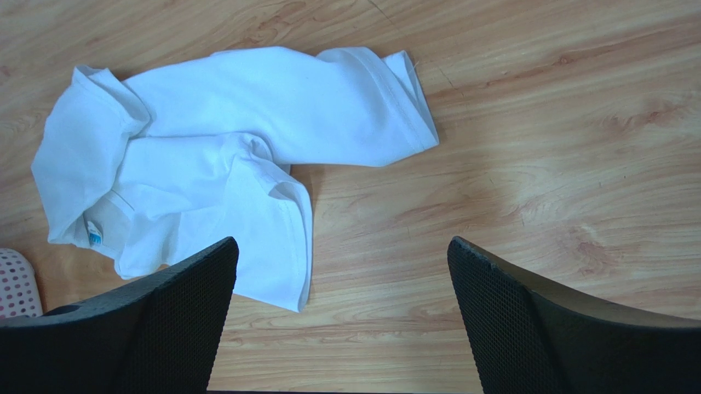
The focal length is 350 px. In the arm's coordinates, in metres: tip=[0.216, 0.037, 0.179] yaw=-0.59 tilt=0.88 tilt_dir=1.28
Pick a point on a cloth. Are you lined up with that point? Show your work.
Cloth: at (173, 143)
Spot straight below the gripper: (413, 204)
Offset right in the picture ≈ -0.237 m
Offset up in the picture ≈ 0.061 m
Picture right, in the arm's axes = (cos(yaw), sin(yaw)) = (cos(-0.59), sin(-0.59)) = (0.831, -0.556)
Picture up, in the arm's axes = (-sin(yaw), cos(yaw)) = (0.556, 0.831)
Move = offset right · picture right + offset up · picture up = -0.237 · (0.831, -0.556) + 0.061 · (0.556, 0.831) = (-0.163, 0.182) m
Goal = tip + move = (0.216, 0.037) + (-0.163, 0.182) = (0.053, 0.219) m
Length of the move = √((-0.163)² + 0.182²) = 0.244 m
Lined up (within 0.02 m)? 0.244 ≥ 0.02, so no
